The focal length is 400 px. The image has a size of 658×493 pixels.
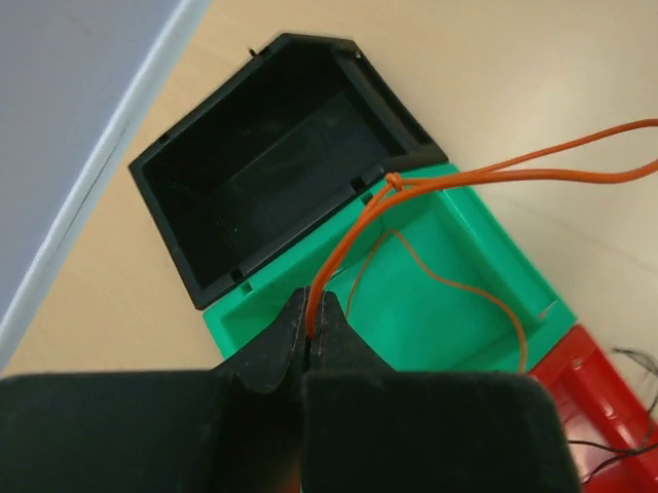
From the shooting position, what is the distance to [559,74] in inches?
10.40

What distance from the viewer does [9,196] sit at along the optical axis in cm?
35.0

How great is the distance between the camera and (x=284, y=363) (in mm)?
80

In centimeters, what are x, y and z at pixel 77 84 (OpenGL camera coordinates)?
(-22.6, 14.9, -35.3)

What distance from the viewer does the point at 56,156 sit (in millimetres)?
367

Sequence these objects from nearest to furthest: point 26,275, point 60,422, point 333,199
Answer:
point 60,422 → point 333,199 → point 26,275

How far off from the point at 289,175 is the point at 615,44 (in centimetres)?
23.5

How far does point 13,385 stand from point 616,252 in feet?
0.96

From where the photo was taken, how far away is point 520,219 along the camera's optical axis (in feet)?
0.87

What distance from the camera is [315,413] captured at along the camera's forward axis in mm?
32

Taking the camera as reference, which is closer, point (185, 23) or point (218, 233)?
point (218, 233)

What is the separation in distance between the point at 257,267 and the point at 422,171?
0.362ft

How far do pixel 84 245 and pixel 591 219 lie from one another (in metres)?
0.42

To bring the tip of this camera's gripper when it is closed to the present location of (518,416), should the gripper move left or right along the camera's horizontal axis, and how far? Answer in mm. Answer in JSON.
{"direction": "right", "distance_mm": 20}

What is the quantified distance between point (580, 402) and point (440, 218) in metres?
0.14

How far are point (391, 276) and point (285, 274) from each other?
3.45 inches

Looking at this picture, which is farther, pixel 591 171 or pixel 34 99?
pixel 34 99

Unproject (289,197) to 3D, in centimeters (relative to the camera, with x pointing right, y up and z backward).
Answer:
(-3.3, 4.2, -31.3)

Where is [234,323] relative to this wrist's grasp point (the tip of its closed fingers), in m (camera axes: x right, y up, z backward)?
(-0.053, -0.027, -0.096)

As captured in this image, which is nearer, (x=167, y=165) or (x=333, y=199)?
(x=333, y=199)

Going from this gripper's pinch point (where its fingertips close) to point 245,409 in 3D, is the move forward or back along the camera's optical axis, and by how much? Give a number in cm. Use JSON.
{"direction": "back", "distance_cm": 10.6}

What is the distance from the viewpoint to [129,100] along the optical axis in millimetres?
384

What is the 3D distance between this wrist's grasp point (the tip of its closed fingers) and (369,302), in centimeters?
14.5

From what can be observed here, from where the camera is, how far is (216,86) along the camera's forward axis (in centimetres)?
35.0

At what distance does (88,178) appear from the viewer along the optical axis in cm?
38.8

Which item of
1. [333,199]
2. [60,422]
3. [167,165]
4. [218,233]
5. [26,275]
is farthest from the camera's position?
[26,275]

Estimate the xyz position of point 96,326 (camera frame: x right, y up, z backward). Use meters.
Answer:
(-0.217, -0.068, -0.367)
